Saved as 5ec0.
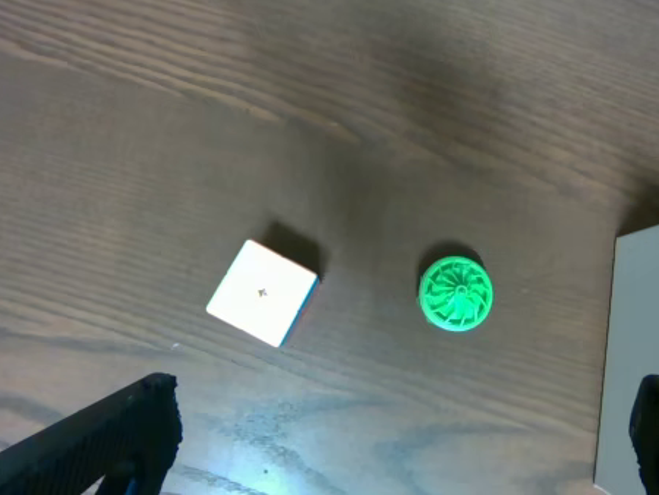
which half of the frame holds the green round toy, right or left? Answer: right
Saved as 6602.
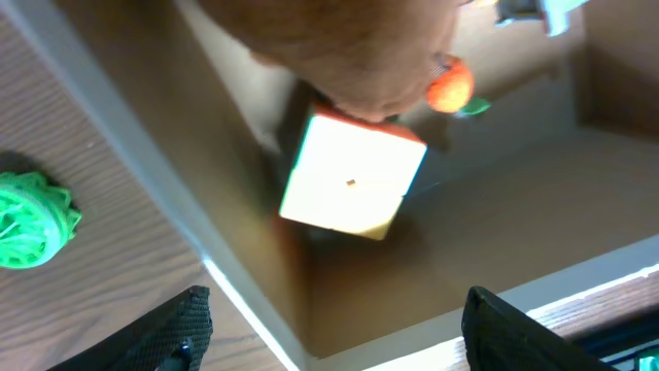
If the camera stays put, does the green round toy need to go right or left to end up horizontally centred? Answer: right
